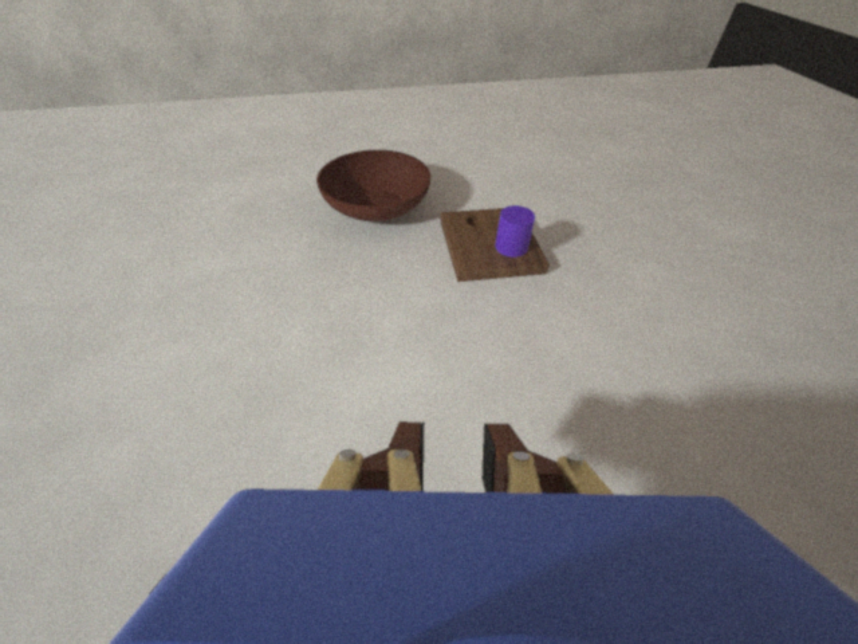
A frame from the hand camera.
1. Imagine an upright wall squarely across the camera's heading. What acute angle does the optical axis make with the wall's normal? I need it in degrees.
48
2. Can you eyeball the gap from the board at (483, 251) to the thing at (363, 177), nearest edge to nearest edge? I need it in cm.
1.8
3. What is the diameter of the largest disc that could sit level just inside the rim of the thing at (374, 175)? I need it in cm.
9.1
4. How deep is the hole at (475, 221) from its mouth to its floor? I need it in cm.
0.5
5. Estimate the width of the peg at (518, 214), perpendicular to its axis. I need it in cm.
2.5
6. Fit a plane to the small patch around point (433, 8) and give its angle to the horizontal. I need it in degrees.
90
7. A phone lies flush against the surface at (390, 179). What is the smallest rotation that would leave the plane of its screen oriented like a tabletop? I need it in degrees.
39
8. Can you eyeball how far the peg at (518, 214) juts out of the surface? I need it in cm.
2.9
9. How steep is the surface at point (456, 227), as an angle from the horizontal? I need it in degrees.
0
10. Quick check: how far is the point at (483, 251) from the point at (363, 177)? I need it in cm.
14.7
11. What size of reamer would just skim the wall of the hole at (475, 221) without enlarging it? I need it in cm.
1.5
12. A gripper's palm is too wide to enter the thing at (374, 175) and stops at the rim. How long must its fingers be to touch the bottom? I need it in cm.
2.7
